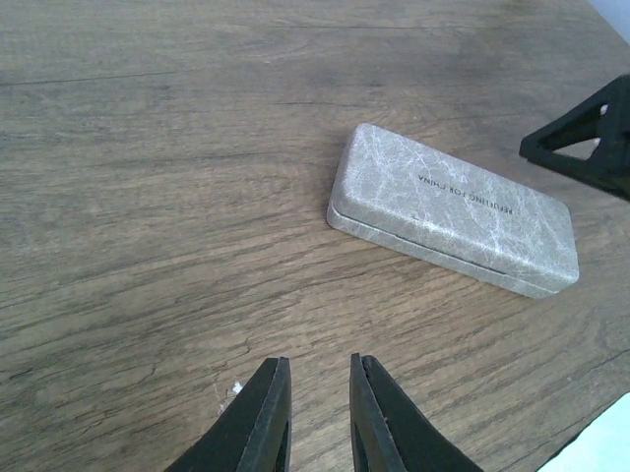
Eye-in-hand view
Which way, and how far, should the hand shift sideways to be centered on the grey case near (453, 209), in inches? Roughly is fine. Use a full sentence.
The left-right offset of the grey case near (453, 209) with respect to the end effector is 3 inches right.
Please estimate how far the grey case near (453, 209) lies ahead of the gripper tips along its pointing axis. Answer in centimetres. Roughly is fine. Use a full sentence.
Along the gripper's pointing direction, the grey case near (453, 209) lies ahead of the fingertips by 15 centimetres.
